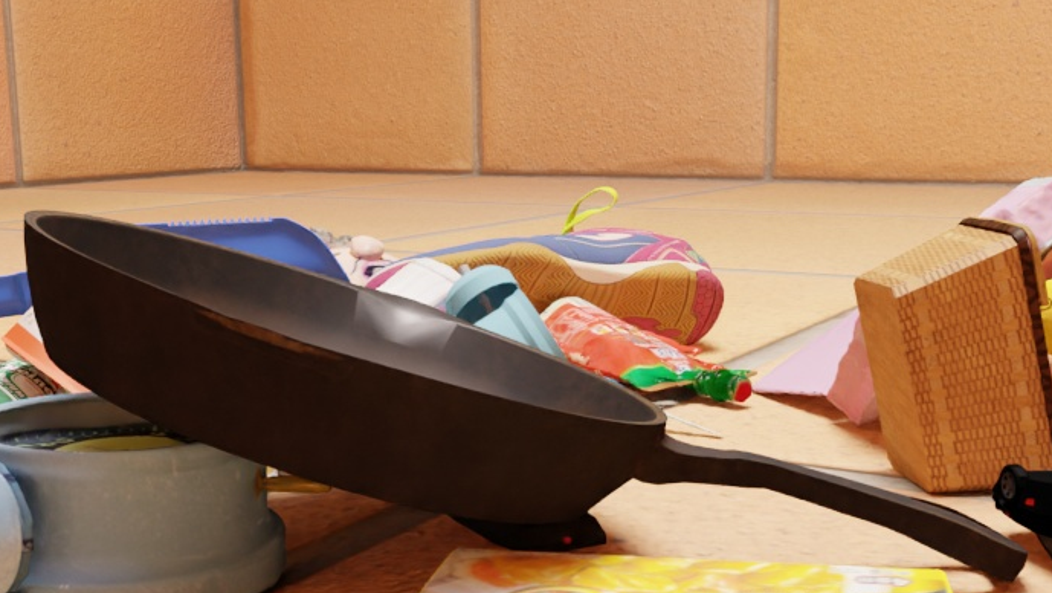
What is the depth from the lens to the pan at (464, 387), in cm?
48.8
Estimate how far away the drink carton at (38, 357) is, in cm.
60.1
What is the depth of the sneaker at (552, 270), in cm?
90.4
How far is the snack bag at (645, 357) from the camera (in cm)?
80.2
